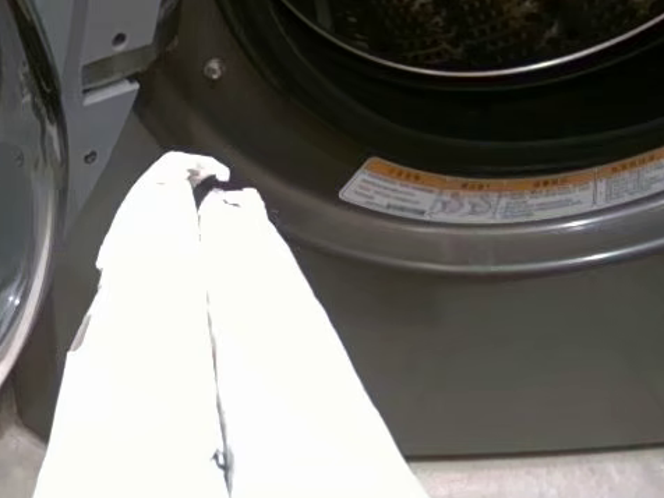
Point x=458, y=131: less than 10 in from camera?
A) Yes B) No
B
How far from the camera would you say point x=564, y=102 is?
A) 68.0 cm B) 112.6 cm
A
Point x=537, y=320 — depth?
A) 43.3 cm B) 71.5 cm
B
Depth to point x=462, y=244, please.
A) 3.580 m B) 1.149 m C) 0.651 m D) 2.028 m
C
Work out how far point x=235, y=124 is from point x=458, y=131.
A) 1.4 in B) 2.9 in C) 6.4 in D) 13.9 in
C
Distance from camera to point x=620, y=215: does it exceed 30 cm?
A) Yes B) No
A
